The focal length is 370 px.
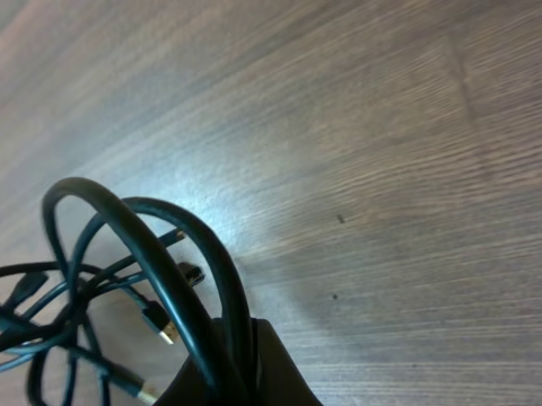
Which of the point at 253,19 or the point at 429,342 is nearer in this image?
the point at 429,342

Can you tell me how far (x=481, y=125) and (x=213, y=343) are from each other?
21.8cm

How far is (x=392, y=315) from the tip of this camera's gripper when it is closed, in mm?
181

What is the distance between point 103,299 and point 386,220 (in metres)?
0.294

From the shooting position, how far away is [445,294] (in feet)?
0.767

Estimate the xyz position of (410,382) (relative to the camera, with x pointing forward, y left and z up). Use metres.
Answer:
(0.243, -0.090, -0.117)

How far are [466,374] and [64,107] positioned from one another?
17.55 inches

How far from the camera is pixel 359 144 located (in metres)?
0.256

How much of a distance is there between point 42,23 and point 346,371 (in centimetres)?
49.4

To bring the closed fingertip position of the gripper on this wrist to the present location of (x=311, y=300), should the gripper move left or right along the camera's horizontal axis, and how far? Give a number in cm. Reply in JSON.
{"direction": "right", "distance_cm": 3.7}

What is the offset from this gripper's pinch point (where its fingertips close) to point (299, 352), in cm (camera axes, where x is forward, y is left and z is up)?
(18.2, -2.9, -7.8)

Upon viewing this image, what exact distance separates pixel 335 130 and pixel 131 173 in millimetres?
205

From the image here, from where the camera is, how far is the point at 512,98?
21.8 cm

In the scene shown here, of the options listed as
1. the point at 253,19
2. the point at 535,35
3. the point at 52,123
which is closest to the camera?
the point at 535,35

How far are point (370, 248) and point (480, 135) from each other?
95 mm

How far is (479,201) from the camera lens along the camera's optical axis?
22.6 centimetres

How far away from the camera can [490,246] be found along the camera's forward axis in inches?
8.79

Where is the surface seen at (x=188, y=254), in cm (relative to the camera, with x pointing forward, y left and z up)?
(31.3, 7.2, -4.5)

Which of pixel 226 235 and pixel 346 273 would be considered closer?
pixel 346 273

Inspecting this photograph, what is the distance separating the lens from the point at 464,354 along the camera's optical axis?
230 mm

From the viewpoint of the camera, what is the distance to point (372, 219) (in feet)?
0.830

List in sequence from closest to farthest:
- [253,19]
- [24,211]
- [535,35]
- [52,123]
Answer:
[535,35]
[253,19]
[52,123]
[24,211]

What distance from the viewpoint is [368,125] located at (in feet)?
0.830

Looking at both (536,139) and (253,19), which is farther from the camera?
(253,19)

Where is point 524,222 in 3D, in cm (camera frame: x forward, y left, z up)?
(21.6, -14.2, -1.1)

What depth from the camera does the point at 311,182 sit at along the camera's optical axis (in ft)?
0.890

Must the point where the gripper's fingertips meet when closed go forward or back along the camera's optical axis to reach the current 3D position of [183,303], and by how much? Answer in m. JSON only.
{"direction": "back", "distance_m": 0.022}
